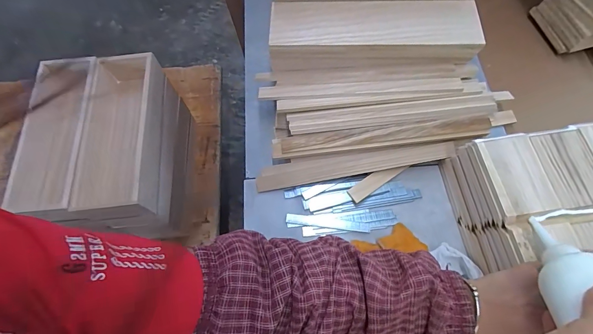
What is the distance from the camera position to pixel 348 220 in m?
0.440

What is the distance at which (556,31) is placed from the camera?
0.534 m

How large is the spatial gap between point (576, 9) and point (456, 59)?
25.4cm

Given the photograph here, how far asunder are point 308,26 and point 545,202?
0.349m

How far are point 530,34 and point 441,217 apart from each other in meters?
0.401

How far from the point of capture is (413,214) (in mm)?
444

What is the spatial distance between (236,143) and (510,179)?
105.4 centimetres

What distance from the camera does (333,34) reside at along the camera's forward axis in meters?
0.425

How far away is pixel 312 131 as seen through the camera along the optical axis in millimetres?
441

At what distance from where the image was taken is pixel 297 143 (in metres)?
0.440

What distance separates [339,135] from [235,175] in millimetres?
865

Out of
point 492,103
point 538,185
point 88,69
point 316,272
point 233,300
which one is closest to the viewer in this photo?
point 233,300

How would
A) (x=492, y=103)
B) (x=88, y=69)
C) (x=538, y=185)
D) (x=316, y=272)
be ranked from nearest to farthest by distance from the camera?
(x=316, y=272), (x=538, y=185), (x=492, y=103), (x=88, y=69)

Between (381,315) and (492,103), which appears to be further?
(492,103)

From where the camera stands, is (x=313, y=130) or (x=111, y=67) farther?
(x=111, y=67)

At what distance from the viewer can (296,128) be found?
0.441m

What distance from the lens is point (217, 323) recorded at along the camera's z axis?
0.769 feet

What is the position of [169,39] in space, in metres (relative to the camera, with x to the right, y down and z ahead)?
(-0.613, -0.611, 1.528)

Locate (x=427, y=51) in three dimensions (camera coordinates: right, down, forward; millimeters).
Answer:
(178, -157, 430)

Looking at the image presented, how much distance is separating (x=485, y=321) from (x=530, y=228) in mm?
108

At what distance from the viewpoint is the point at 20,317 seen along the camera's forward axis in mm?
170

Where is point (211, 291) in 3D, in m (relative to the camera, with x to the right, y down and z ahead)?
(-0.066, 0.095, 0.244)

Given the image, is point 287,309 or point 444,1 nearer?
point 287,309
